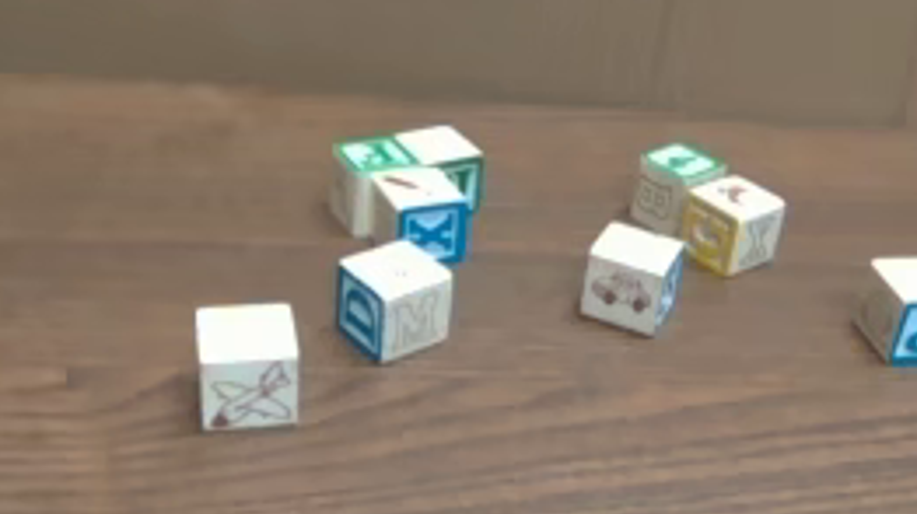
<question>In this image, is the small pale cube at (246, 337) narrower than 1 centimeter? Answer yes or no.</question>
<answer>No</answer>
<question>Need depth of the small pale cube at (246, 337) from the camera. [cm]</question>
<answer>36.6 centimeters</answer>
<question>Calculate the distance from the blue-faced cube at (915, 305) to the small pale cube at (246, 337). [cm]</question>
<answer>24.7 centimeters</answer>
